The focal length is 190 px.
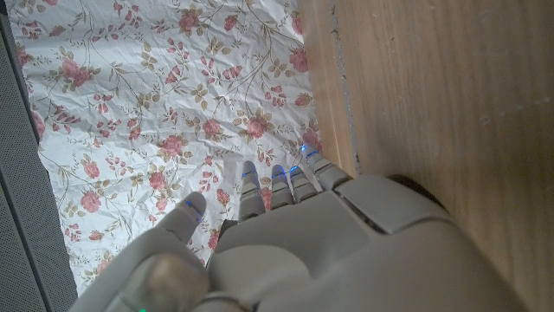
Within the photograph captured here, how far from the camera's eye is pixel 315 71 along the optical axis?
1.484 ft

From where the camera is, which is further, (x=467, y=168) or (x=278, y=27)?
(x=278, y=27)

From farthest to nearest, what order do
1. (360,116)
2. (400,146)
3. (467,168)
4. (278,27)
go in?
(278,27), (360,116), (400,146), (467,168)

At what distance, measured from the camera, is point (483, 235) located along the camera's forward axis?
0.363 ft

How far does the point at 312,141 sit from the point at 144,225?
53.6cm

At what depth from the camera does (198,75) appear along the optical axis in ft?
1.766

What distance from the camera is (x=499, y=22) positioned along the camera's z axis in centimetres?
8.5

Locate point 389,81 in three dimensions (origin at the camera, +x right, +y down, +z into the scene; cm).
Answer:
(10.4, -6.4, 17.1)

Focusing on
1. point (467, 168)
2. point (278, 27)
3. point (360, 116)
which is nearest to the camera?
point (467, 168)

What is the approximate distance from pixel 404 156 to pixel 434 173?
3.3 cm

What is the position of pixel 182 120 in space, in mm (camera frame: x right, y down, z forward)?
(-252, -103, 540)

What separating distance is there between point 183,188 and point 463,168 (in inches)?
22.17

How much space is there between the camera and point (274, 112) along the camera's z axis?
20.91 inches

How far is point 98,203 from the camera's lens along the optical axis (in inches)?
22.52

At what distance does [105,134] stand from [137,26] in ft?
0.965

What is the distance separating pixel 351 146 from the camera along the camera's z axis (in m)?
0.297

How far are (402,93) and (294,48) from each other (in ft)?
1.451

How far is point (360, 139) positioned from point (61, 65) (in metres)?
0.833

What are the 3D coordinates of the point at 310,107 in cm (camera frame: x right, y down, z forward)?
(10.5, -13.6, 53.9)

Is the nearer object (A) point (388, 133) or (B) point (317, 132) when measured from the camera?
(A) point (388, 133)

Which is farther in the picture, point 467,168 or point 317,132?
point 317,132

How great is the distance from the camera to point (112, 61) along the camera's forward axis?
0.559 m

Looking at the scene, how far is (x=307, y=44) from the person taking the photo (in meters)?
0.478
